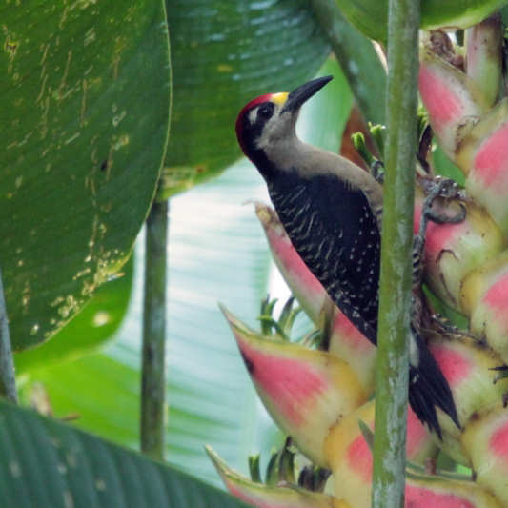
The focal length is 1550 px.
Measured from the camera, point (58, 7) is 520 mm away.
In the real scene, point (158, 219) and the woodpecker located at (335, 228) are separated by 115 mm, point to point.
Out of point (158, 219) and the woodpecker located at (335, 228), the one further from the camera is the woodpecker located at (335, 228).
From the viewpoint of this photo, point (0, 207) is 540 mm away.
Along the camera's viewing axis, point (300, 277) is 553 mm out.
